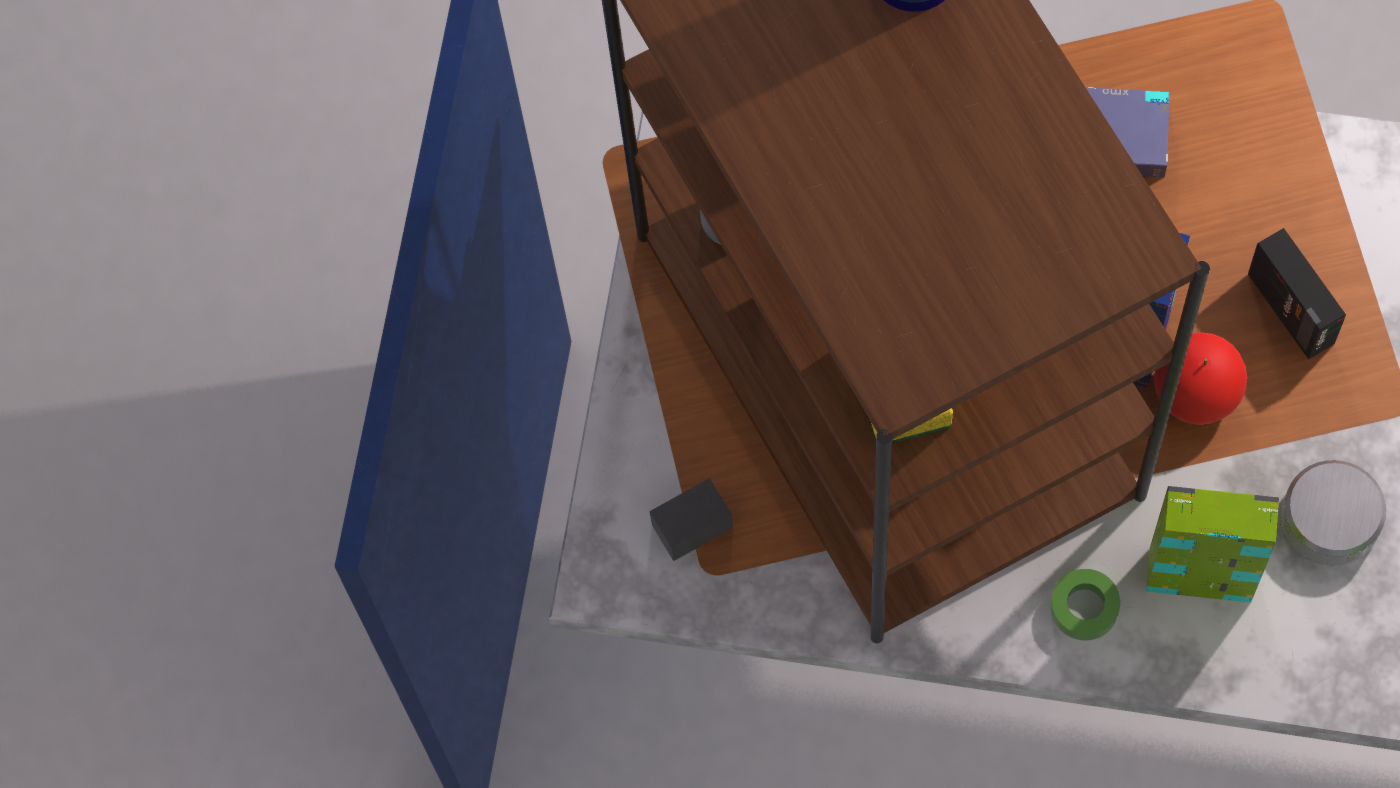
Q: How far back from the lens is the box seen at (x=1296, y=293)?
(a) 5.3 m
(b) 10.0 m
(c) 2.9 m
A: c
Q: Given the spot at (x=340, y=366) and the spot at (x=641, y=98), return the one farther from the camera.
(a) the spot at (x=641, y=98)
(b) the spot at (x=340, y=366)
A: b
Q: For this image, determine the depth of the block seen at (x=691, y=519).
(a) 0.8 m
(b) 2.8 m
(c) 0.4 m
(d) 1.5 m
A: b
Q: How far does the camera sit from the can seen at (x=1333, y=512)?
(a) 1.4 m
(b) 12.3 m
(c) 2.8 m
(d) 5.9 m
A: c
